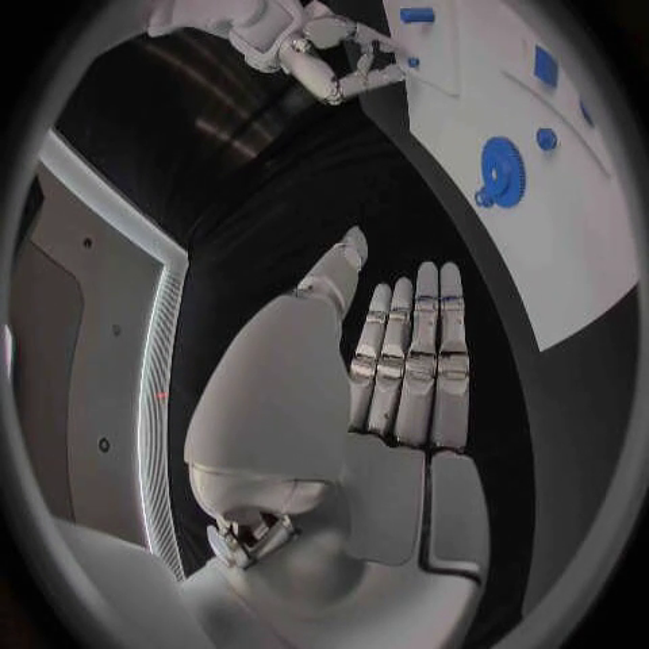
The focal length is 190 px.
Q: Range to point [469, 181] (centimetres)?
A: 17.2 cm
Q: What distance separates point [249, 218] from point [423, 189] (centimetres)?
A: 100.3 cm
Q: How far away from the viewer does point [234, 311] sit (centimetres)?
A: 89.4 cm
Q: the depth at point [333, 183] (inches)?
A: 33.1 in
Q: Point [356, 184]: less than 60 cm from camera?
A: no
